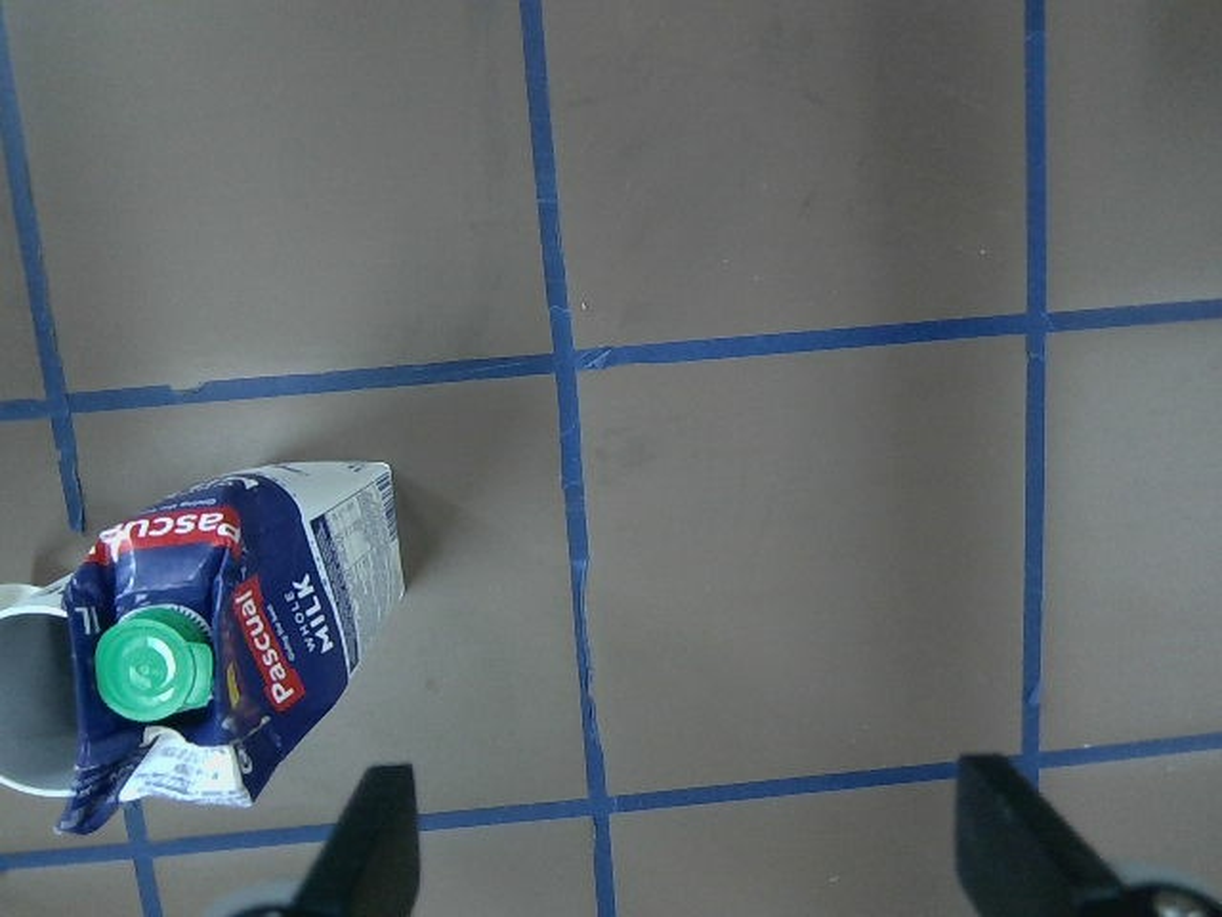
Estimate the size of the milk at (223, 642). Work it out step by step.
Physical size ~ 10.7 cm
Edges: (204, 481), (244, 805)
Size in pixels = sqrt((244 - 204)**2 + (805 - 481)**2) = 326 px
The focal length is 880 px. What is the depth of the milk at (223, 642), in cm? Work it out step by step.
Distance from the camera = focal length * physical size / size in pixels = 880 * 10.7 / 326 = 28.9 cm
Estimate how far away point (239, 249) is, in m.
0.415
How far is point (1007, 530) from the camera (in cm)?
46.1
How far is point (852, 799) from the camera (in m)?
0.483
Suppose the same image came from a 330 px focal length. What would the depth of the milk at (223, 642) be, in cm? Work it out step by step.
Distance from the camera = focal length * physical size / size in pixels = 330 * 10.7 / 326 = 10.8 cm
